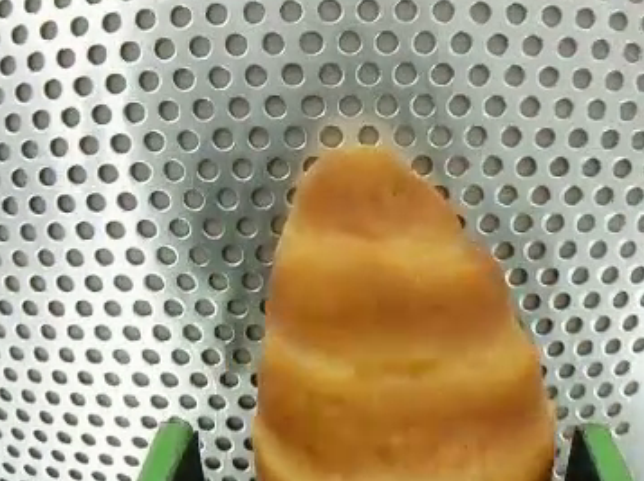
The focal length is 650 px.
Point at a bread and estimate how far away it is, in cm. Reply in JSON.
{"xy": [403, 431], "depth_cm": 11.9}
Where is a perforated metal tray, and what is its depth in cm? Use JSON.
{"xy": [94, 27], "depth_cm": 13.1}
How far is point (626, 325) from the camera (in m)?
0.17
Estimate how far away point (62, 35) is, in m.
0.13
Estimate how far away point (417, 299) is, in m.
0.12
